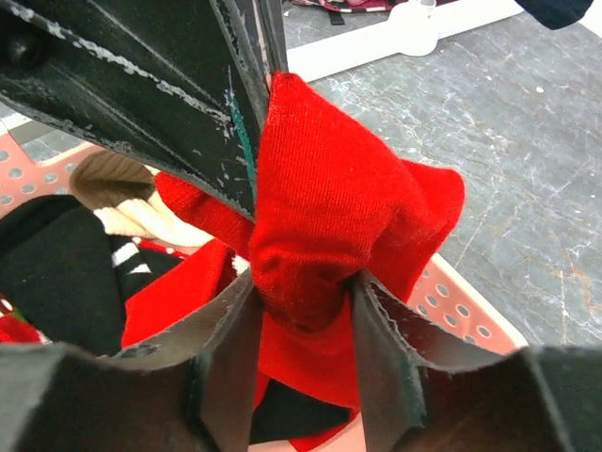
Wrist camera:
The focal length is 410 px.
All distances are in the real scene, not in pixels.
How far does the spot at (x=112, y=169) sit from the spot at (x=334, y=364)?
About 20.6 cm
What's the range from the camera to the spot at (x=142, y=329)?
About 22.8 cm
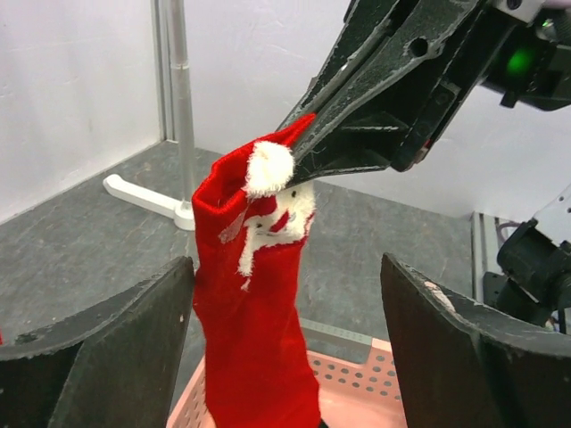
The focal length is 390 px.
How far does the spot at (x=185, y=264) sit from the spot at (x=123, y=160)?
About 76.0 cm
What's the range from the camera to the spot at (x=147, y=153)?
About 85.5 cm
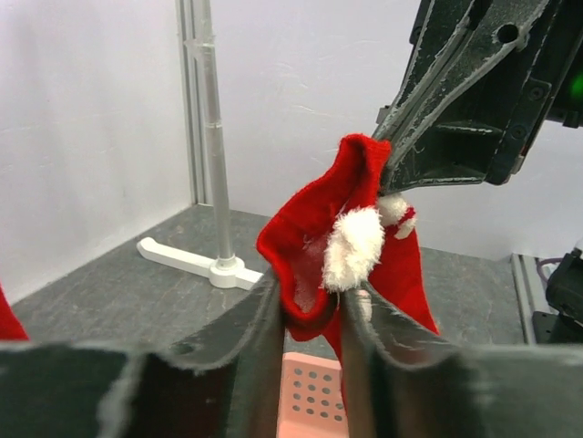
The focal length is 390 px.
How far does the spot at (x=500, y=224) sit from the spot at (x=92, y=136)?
About 77.5 cm
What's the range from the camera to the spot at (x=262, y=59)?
About 82.4 cm
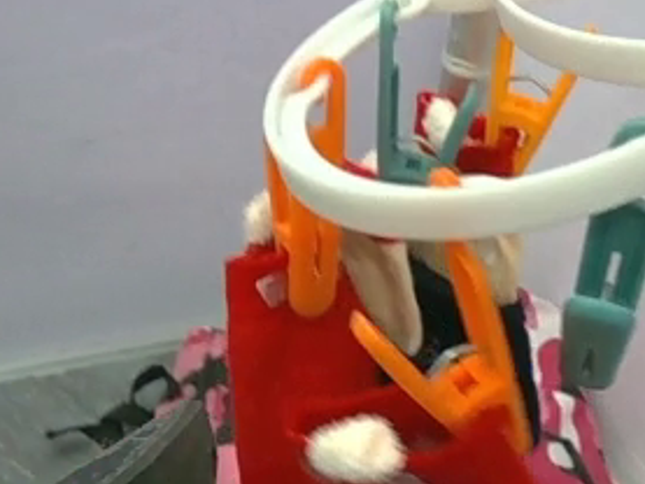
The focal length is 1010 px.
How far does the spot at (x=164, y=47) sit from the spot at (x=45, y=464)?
About 31.2 cm
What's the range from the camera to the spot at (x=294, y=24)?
About 80.3 cm
